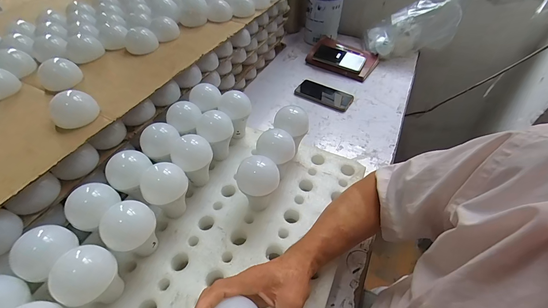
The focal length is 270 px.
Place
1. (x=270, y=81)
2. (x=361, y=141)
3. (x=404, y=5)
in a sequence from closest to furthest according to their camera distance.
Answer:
(x=361, y=141) → (x=270, y=81) → (x=404, y=5)

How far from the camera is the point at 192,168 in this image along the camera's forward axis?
0.442m

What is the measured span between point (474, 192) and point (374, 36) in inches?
32.93

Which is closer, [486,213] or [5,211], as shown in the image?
[486,213]

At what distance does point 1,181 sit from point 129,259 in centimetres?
19.3

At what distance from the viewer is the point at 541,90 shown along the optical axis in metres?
0.754

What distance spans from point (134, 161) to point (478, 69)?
3.740 feet

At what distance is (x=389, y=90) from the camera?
84.1cm

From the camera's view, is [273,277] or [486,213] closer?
[486,213]

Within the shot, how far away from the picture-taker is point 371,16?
3.357 ft

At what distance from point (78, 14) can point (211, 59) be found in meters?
0.335

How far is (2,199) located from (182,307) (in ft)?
0.863

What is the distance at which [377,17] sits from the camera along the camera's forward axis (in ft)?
3.428

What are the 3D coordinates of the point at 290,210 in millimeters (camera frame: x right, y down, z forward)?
(28, 97, 469)

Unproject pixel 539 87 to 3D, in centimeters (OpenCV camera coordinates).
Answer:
(74.3, -18.7, 76.3)

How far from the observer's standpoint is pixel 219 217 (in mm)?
455

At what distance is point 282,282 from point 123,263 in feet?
0.824

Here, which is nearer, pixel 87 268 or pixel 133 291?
pixel 87 268

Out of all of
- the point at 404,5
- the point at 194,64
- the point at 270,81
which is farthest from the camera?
the point at 404,5

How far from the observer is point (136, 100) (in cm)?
47.0

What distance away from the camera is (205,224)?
1.464ft

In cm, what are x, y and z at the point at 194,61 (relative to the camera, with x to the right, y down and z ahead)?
(-16.5, -19.2, 57.0)

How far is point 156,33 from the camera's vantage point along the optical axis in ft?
1.970
